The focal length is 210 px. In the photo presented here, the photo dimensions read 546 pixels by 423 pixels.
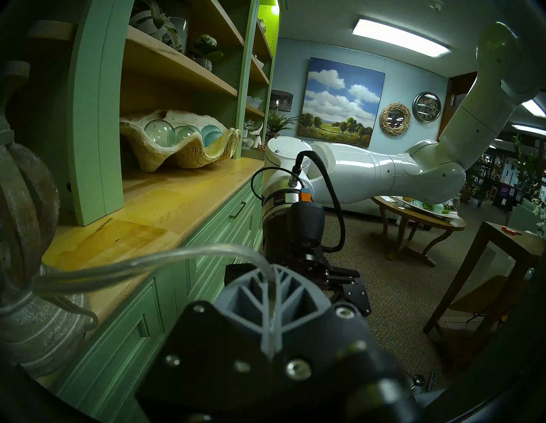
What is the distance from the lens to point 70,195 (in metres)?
0.299

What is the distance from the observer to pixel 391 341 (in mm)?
1031

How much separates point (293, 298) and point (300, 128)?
11.382ft

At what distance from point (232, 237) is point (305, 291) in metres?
0.730

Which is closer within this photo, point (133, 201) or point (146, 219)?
point (146, 219)

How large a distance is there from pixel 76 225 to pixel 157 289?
177 millimetres

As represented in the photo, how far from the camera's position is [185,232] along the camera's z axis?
0.348 meters

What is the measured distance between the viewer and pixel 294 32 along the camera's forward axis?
2.581 metres

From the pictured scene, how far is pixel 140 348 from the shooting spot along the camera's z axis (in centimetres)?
28.3

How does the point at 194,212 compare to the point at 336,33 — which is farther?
the point at 336,33

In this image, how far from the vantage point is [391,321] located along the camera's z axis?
1.171 m

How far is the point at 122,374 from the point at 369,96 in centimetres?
377.2

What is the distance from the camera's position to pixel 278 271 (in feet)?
0.364

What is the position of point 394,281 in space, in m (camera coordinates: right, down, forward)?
(0.965, 0.548, 1.546)

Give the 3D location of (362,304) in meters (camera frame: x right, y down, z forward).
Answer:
(0.089, 0.091, 0.196)

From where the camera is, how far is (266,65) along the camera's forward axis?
169.8 centimetres

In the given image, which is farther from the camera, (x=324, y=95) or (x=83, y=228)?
(x=324, y=95)

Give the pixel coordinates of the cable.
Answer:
[206, 250]
